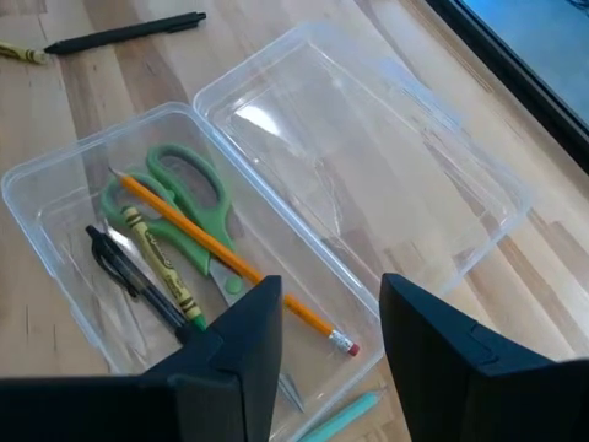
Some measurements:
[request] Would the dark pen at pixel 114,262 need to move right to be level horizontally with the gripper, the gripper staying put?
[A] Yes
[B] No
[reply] A
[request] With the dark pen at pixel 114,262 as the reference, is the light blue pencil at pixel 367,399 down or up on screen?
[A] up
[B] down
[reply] B
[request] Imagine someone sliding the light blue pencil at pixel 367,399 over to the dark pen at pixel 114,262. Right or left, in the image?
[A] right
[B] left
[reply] B
